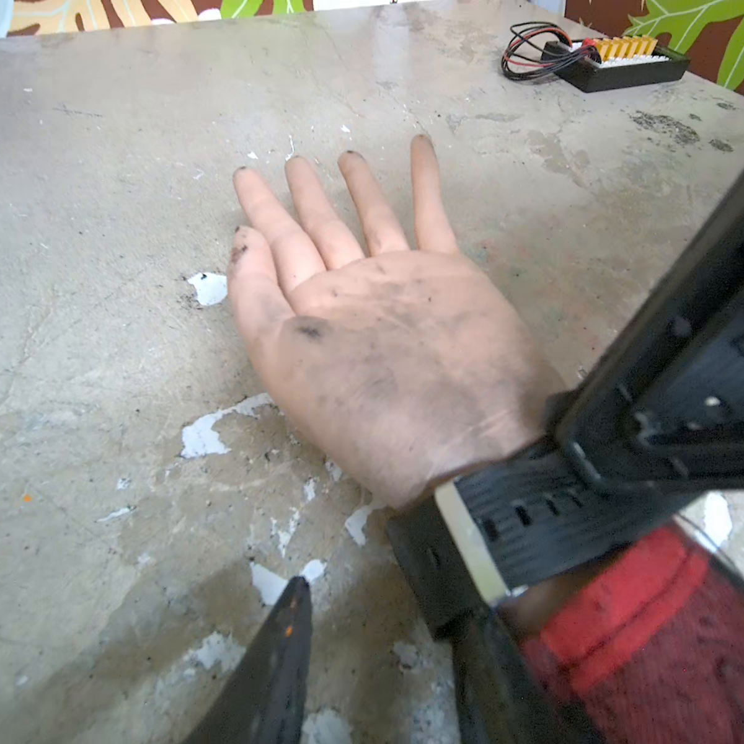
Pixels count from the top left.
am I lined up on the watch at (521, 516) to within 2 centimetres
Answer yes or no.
No
